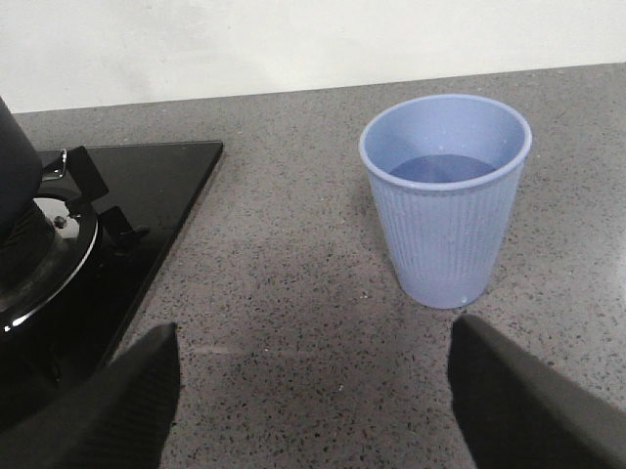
Which is the more distant of point (x=389, y=182) and point (x=556, y=359)?
A) point (x=556, y=359)
B) point (x=389, y=182)
A

does the camera sit more than 58 centimeters from point (x=320, y=353)
A) Yes
B) No
B

Say which is more distant from the camera: point (x=67, y=424) or point (x=579, y=253).
A) point (x=67, y=424)
B) point (x=579, y=253)
B

